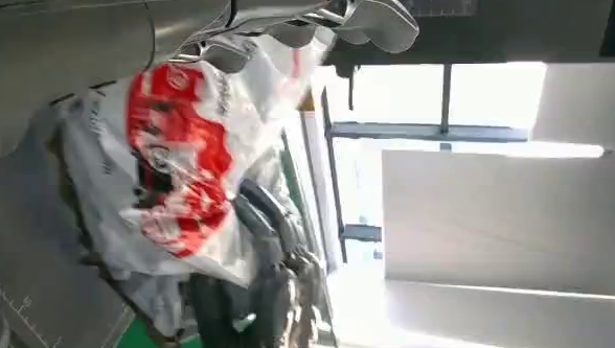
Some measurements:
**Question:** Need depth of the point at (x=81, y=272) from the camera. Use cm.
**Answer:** 36.4 cm

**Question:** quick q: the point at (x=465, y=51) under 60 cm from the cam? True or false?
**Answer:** True

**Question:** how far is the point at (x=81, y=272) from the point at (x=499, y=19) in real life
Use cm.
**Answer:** 41.6 cm

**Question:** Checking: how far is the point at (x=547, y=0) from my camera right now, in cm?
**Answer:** 37.0 cm

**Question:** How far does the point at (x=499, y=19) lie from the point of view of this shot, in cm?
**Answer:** 39.0 cm

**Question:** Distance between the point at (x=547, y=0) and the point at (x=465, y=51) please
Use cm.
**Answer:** 7.7 cm

